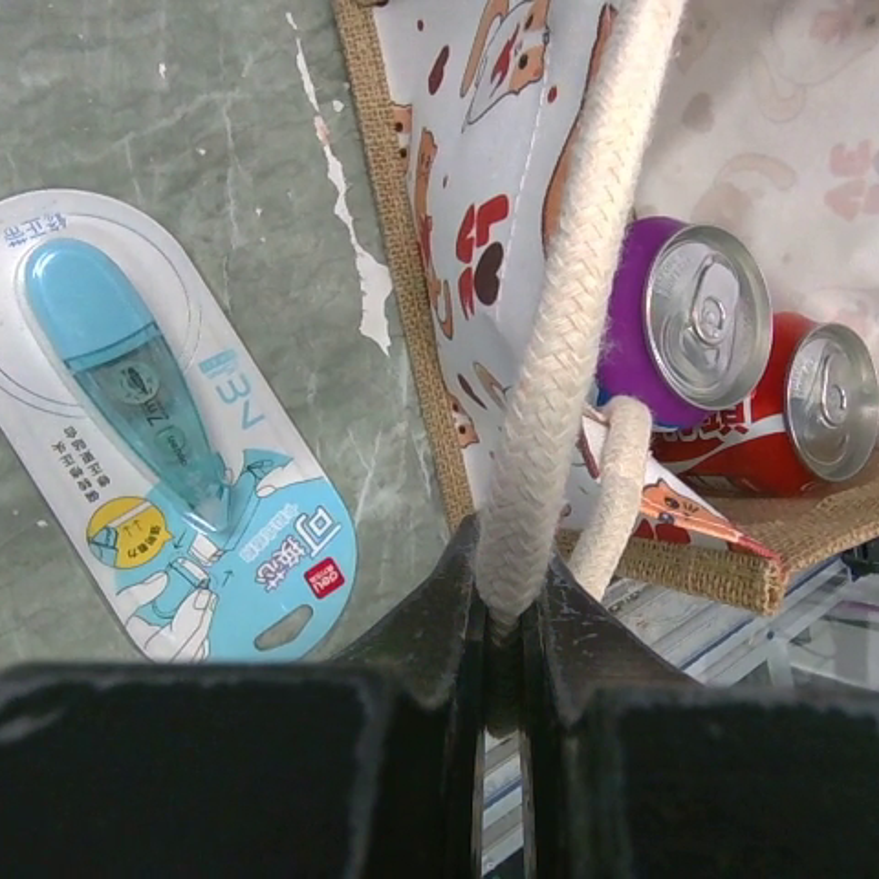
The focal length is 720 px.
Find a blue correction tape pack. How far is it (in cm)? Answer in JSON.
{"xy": [209, 526], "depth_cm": 22.3}
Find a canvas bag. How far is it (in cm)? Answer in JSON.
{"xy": [835, 132], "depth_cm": 25.7}
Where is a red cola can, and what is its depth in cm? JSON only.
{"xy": [803, 434], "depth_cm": 23.1}
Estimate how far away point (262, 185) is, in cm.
24.6
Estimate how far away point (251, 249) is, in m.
0.244
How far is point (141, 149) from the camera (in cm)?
22.5
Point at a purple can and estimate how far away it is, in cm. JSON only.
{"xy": [689, 330], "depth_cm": 20.2}
